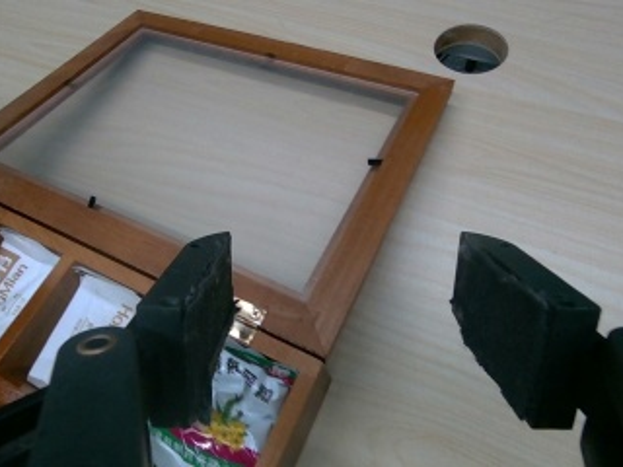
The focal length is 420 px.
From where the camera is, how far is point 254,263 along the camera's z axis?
24.2 cm

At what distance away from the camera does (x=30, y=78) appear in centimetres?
33.7

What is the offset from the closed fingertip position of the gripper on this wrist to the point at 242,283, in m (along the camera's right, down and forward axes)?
(-0.038, 0.015, 0.074)

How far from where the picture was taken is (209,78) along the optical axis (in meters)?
0.313

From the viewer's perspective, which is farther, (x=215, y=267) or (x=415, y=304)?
(x=415, y=304)

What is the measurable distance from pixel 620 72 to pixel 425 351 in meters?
0.225

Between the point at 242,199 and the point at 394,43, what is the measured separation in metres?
0.163

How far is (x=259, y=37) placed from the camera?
1.013 ft

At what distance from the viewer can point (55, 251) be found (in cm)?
20.1

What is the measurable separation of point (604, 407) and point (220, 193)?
231mm

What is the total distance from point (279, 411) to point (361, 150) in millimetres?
166

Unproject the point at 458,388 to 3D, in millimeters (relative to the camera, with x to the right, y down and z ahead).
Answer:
(70, 74, 202)

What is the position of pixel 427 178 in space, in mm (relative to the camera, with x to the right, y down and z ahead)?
(70, -33, 256)

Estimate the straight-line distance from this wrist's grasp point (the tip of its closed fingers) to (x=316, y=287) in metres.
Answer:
0.074

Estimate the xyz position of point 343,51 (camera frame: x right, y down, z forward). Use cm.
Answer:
(2.4, -13.4, 31.1)

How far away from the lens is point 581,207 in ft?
0.773

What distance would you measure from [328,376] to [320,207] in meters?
0.100

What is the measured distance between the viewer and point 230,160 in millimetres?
277

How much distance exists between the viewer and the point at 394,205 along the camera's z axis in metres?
0.209

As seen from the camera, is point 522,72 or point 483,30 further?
point 483,30

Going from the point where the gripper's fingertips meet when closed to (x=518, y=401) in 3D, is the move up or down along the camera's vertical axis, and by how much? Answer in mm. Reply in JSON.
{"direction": "down", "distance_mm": 23}

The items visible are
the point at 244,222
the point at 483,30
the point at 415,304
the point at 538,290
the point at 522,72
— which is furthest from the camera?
the point at 483,30

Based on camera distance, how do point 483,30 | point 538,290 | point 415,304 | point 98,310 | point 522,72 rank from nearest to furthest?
point 538,290, point 98,310, point 415,304, point 522,72, point 483,30

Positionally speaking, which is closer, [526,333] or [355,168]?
[526,333]

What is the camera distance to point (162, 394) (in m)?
0.070

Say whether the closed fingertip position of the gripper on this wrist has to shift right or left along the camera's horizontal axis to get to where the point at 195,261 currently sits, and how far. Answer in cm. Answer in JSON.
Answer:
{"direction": "left", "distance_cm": 3.0}

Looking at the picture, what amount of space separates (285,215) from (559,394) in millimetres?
195
